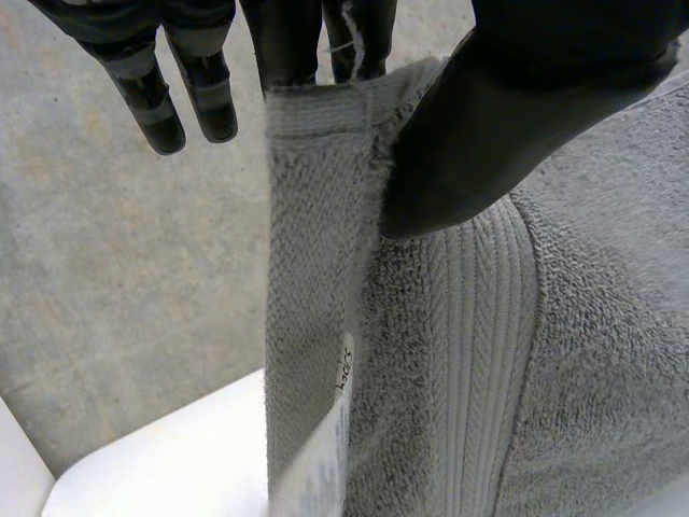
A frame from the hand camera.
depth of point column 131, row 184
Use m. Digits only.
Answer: 0.612
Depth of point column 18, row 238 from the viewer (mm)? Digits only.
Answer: 572
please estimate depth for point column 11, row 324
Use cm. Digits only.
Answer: 58.4
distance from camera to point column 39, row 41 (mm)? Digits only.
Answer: 545
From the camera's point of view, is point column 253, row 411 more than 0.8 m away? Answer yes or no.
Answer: No
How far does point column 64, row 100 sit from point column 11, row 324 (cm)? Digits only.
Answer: 31.8
